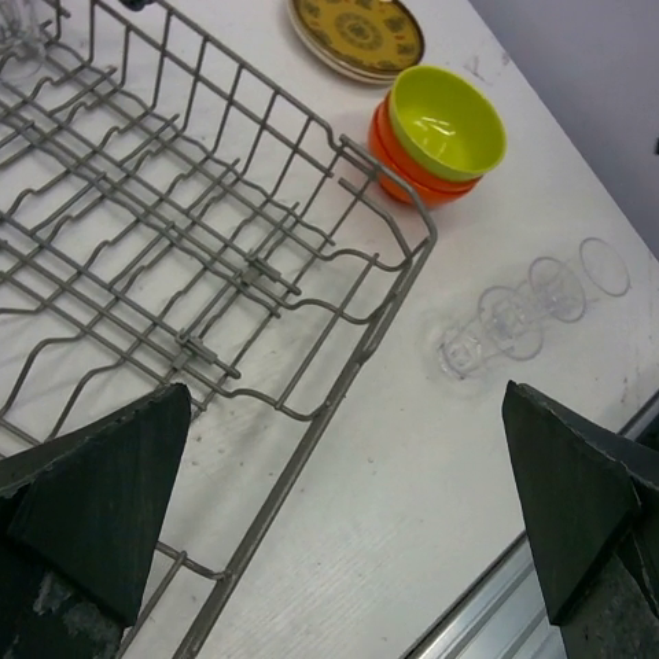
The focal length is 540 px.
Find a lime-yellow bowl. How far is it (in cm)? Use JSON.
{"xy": [446, 124], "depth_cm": 50.3}
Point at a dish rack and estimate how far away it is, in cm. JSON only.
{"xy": [147, 220], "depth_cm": 38.2}
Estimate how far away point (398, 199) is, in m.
0.512
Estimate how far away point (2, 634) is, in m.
0.074
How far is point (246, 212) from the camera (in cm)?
42.8
